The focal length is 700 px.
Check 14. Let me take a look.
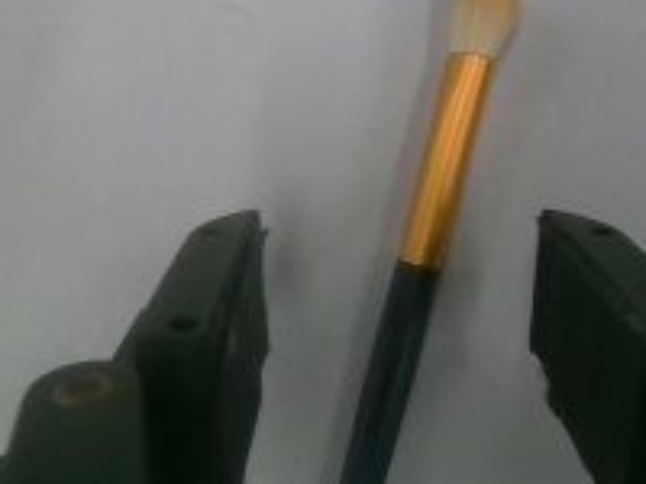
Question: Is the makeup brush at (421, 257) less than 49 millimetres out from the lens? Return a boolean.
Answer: false

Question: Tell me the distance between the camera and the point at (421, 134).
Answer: 122 millimetres

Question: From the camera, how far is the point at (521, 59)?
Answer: 121 millimetres

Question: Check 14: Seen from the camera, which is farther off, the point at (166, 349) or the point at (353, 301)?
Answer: the point at (353, 301)

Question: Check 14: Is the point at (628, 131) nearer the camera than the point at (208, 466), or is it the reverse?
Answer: the point at (208, 466)

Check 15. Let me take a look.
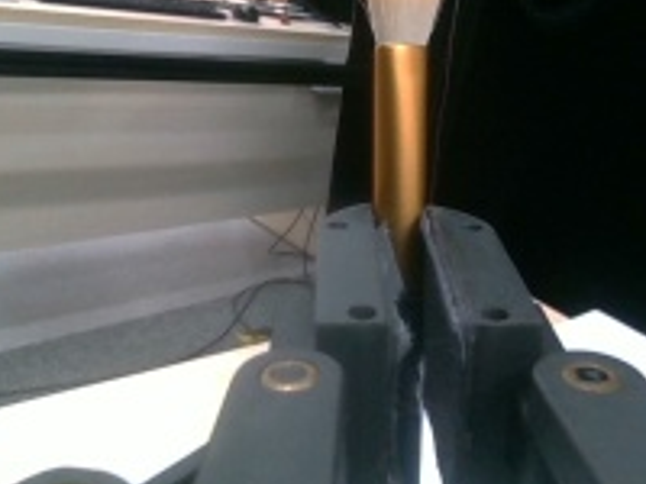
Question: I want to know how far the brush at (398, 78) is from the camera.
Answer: 82 millimetres

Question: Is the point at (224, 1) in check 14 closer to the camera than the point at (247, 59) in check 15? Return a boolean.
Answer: true

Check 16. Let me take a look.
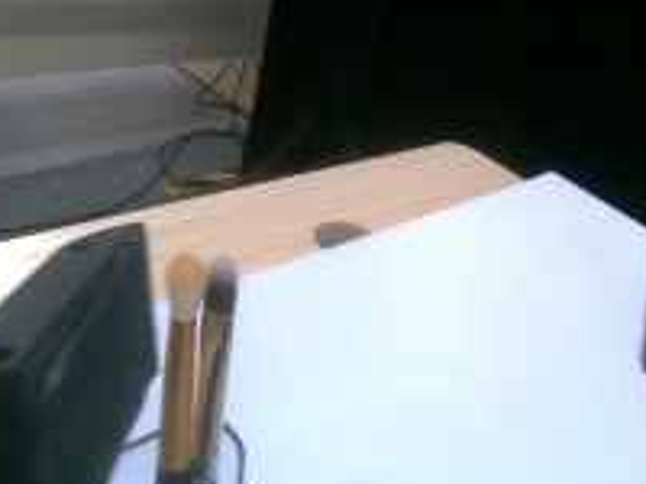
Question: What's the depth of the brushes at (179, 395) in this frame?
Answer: 159 millimetres

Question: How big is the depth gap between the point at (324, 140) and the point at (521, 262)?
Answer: 1107 millimetres

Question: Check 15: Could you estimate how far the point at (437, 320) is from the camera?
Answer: 85 millimetres

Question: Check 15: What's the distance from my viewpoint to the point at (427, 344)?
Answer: 90 millimetres

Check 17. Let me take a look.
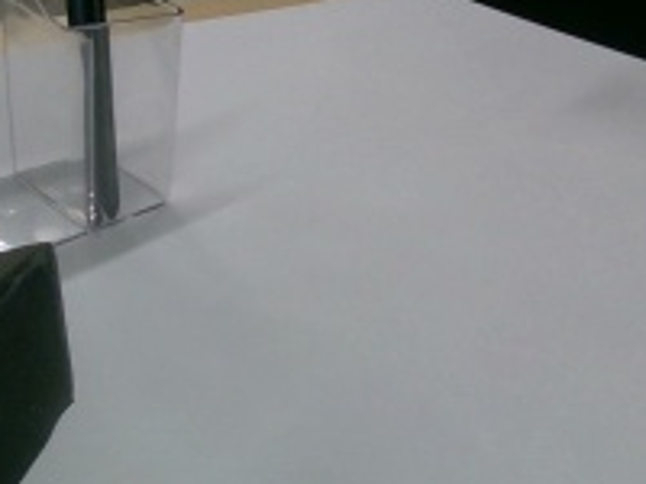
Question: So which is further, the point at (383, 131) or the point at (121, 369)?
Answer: the point at (383, 131)

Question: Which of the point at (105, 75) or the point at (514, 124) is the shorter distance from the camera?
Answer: the point at (105, 75)

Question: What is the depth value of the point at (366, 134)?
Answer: 407 millimetres

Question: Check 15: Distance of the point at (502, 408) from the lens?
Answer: 77 millimetres

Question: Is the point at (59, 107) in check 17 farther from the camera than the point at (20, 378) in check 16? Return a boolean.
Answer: true

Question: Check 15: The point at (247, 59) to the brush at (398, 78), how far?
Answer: 1165 millimetres

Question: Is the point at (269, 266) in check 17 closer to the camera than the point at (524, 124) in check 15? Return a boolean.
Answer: true

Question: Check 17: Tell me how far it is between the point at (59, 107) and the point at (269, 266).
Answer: 99 millimetres

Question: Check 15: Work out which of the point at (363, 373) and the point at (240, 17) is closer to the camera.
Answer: the point at (363, 373)

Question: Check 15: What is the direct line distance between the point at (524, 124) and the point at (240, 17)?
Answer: 729 millimetres

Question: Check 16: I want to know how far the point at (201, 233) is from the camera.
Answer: 447 millimetres

